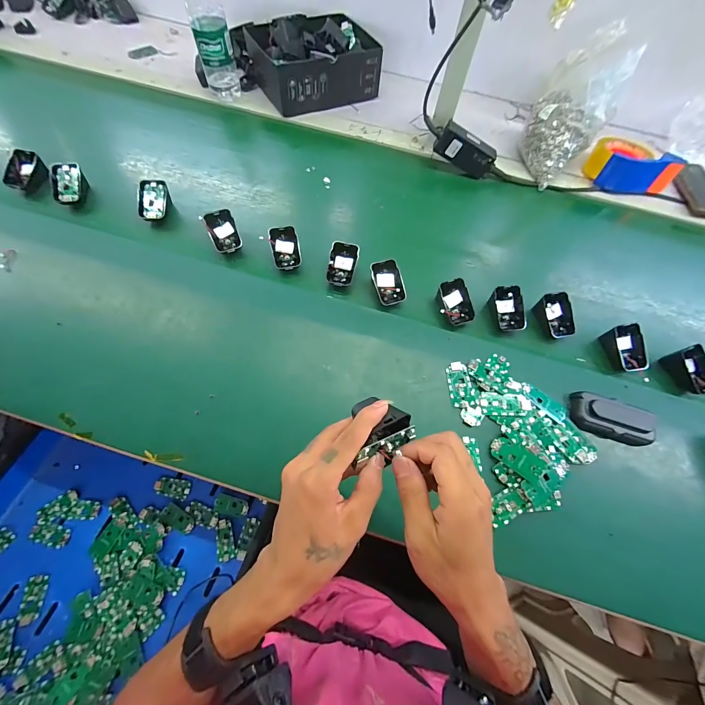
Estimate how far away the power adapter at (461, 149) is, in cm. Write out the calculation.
Edges: (440, 134), (490, 169)
Actual span ≈ 11.8 cm
Span in pixels = √((490 − 440)² + (169 − 134)²) = 61 px
Focal length ≈ 310 px
Distance = focal length × actual span ÷ span in pixels = 310 × 11.8 ÷ 61 = 60.0 cm
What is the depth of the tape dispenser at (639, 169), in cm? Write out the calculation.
Edges: (590, 153), (671, 183)
Actual span ≈ 17.7 cm
Span in pixels = √((671 − 590)² + (183 − 153)²) = 86 px
Distance = focal length × actual span ÷ span in pixels = 310 × 17.7 ÷ 86 = 63.8 cm
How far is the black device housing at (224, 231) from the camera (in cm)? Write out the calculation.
Edges: (214, 211), (232, 252)
Actual span ≈ 7.4 cm
Span in pixels = √((232 − 214)² + (252 − 211)²) = 45 px
Distance = focal length × actual span ÷ span in pixels = 310 × 7.4 ÷ 45 = 51.0 cm
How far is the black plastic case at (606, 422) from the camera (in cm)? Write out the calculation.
Edges: (567, 407), (655, 432)
Actual span ≈ 12.6 cm
Span in pixels = √((655 − 567)² + (432 − 407)²) = 91 px
Distance = focal length × actual span ÷ span in pixels = 310 × 12.6 ÷ 91 = 42.9 cm
